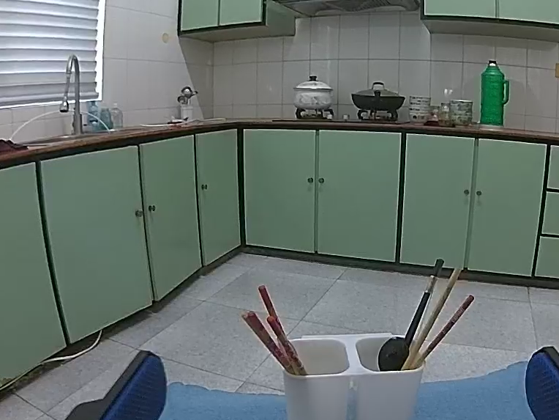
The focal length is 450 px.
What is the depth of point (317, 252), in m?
2.517
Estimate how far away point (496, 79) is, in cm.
200.6
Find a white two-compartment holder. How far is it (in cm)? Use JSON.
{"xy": [323, 394], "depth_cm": 43.4}
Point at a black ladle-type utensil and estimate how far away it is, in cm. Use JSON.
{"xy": [396, 347], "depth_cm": 49.6}
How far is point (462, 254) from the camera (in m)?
2.258
